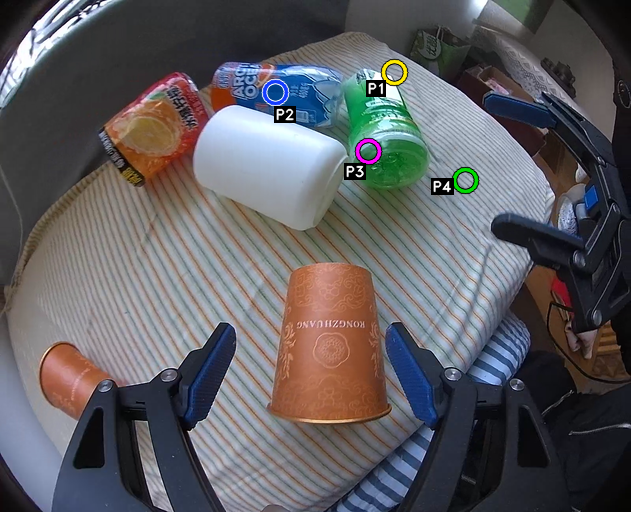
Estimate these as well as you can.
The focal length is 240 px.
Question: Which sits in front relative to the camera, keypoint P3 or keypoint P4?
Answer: keypoint P3

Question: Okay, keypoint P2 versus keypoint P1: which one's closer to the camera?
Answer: keypoint P2

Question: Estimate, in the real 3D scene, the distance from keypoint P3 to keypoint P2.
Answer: 4.1 inches

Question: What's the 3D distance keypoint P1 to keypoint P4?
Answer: 7.9 inches

